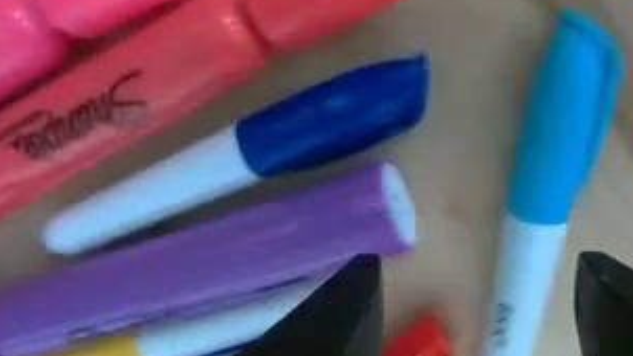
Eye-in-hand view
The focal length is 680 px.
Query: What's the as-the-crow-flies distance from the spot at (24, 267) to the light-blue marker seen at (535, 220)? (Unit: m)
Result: About 0.11 metres.
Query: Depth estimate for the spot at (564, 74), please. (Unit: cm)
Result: The spot at (564, 74) sits about 11 centimetres away.
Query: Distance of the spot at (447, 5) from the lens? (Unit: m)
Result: Close to 0.12 metres.
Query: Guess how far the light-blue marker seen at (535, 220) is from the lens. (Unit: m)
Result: Looks like 0.12 metres.
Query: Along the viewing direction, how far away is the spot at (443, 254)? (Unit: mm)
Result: Around 140 millimetres.
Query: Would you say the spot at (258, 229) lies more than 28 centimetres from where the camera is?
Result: No
